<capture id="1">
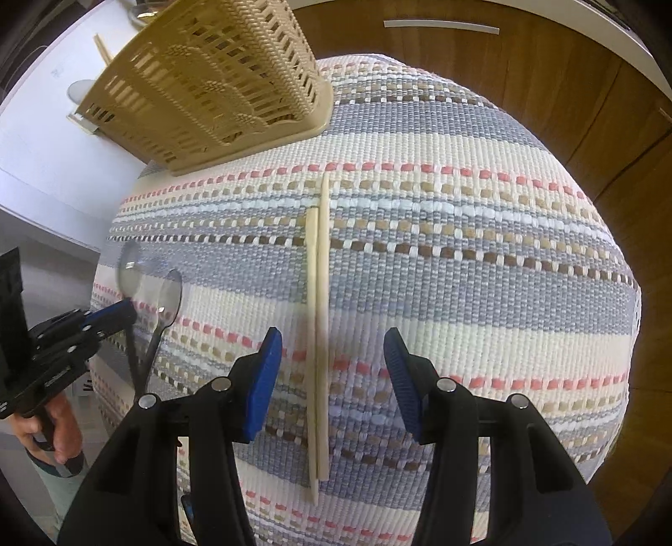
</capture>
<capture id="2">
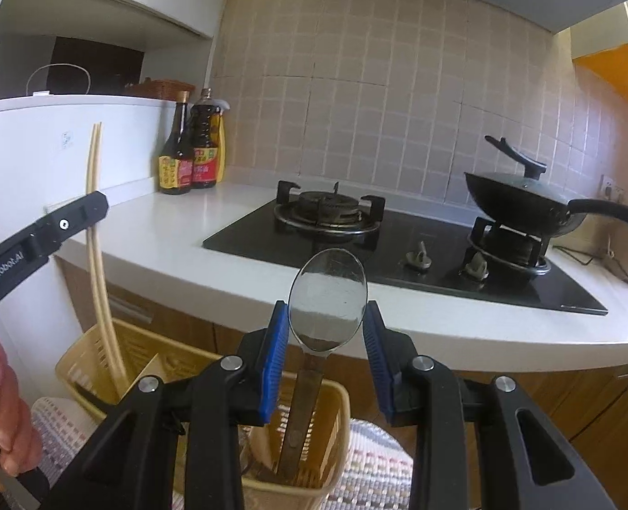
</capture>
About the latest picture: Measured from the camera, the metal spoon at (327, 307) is 13.7 cm away.
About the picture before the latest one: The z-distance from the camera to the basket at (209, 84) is 11.7 cm.
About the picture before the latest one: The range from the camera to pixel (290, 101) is 14.5 cm.
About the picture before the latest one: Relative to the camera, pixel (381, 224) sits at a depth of 15.0 cm.
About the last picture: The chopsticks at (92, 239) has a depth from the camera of 14.8 cm.
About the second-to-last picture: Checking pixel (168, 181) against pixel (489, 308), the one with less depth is pixel (489, 308).
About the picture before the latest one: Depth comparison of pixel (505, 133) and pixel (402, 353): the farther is pixel (505, 133).
